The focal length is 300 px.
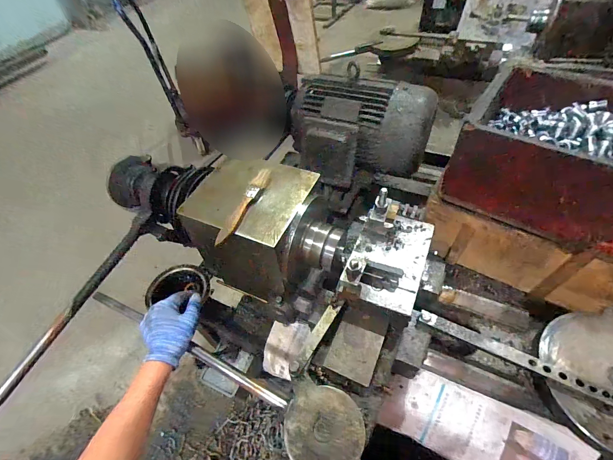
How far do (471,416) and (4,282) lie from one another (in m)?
0.672

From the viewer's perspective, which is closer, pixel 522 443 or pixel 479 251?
pixel 522 443

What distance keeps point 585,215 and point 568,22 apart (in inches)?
32.06

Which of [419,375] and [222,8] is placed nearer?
[419,375]

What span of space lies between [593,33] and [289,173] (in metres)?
1.080

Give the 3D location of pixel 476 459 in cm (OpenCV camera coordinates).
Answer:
(26.6, 36.0, 47.0)

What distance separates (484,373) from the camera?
17.37 inches

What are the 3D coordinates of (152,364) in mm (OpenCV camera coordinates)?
(-216, 189, 413)

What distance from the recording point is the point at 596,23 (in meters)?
0.913

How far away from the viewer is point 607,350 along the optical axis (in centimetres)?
43.4

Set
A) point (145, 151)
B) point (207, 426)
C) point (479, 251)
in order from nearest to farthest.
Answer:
1. point (479, 251)
2. point (145, 151)
3. point (207, 426)

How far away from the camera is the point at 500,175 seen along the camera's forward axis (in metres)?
0.512

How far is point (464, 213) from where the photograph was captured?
593mm

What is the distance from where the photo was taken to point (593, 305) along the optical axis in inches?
22.20

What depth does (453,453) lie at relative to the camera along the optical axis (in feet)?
1.572

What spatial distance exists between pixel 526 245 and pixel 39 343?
2.705 feet

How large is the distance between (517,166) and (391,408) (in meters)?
0.451

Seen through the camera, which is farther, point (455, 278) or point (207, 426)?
point (207, 426)

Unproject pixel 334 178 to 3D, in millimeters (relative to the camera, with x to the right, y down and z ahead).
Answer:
(62, -115, 696)

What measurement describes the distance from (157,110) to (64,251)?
47.5cm

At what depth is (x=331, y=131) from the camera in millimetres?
635

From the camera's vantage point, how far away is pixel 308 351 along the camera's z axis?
0.428 metres

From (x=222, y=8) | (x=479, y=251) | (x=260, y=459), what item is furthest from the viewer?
(x=260, y=459)
